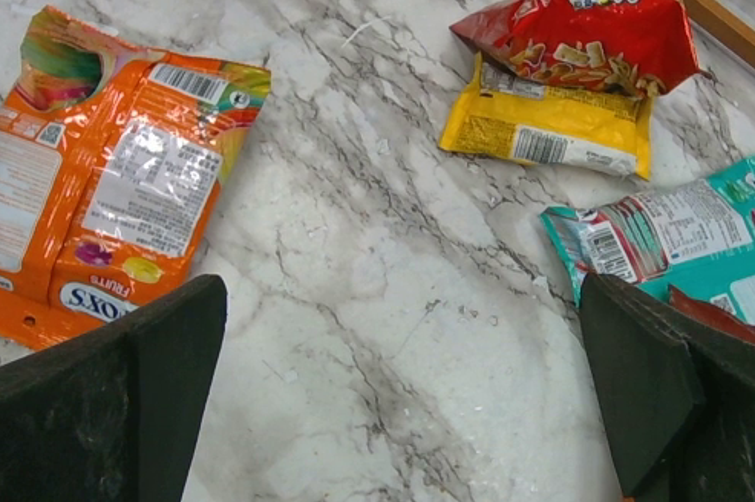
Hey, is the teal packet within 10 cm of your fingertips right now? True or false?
False
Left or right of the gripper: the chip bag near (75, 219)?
Left
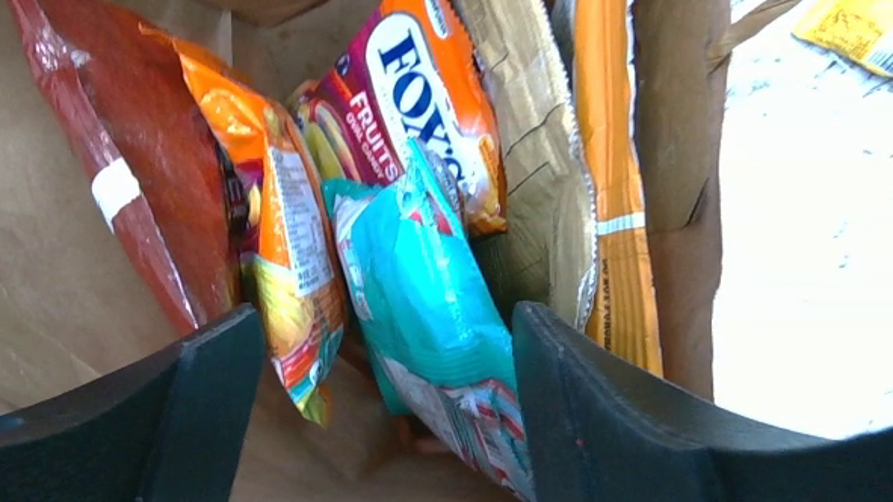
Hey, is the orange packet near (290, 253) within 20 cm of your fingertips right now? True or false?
True
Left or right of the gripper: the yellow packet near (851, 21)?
Right
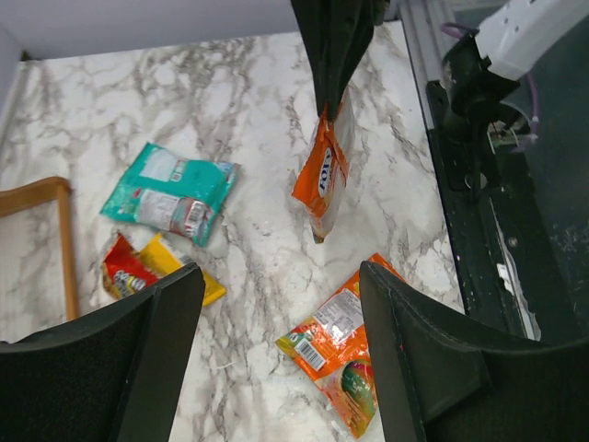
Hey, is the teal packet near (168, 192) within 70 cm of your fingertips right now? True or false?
True
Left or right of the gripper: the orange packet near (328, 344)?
Right
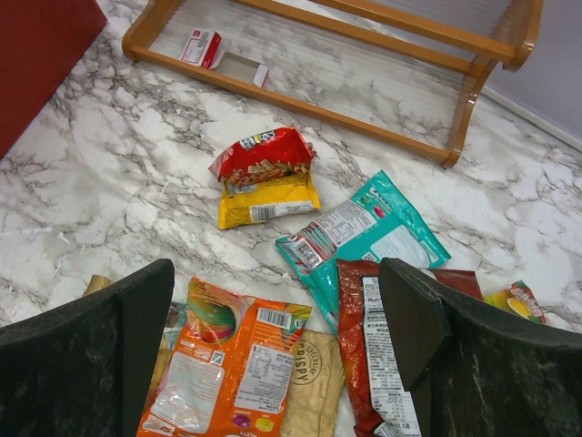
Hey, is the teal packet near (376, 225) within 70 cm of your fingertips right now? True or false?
True
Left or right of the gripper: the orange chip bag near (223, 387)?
Left
